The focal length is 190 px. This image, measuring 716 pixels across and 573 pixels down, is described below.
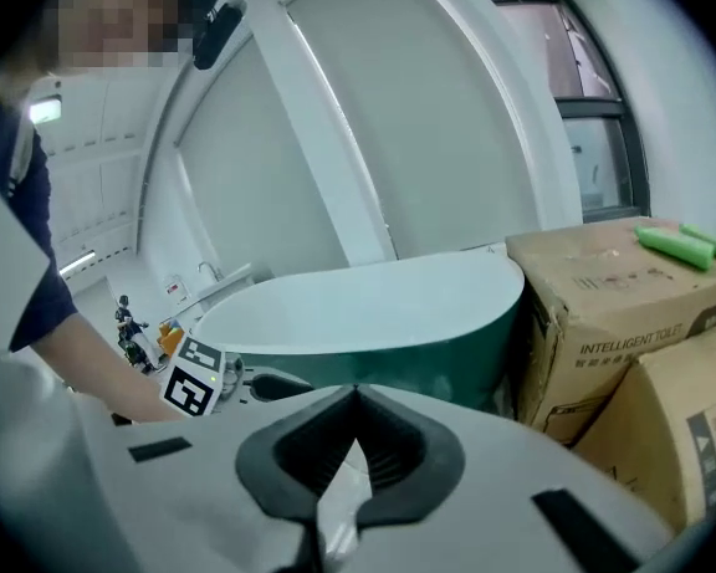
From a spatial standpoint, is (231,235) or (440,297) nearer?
(440,297)

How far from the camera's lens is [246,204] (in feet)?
4.117

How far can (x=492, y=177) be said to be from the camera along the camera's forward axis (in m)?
0.688

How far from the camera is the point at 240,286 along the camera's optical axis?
1.239 metres

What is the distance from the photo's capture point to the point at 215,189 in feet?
4.297

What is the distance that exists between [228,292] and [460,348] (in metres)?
1.370

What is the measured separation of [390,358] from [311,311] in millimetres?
797

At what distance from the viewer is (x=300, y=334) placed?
3.361 ft

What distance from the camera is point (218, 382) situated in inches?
7.27

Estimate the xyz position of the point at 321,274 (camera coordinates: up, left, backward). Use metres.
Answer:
(0.067, 0.199, -1.010)

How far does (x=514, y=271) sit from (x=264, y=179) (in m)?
1.435

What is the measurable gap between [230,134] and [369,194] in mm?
1242

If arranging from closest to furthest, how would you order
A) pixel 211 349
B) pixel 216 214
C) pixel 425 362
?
pixel 211 349
pixel 425 362
pixel 216 214

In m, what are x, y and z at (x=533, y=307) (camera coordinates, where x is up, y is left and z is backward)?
(-0.043, -0.361, -0.301)

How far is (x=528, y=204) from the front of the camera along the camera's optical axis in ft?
2.175

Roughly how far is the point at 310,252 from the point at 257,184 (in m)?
0.631

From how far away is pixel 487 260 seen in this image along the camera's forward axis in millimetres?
523

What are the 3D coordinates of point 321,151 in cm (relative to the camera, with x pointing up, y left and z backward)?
(64.8, 17.6, -78.0)

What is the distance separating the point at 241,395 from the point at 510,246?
71.6cm

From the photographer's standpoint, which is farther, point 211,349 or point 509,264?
point 509,264

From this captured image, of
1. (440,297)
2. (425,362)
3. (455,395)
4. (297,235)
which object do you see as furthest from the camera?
(297,235)

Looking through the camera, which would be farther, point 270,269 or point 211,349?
point 270,269

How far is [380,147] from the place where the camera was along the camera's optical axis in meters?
0.822
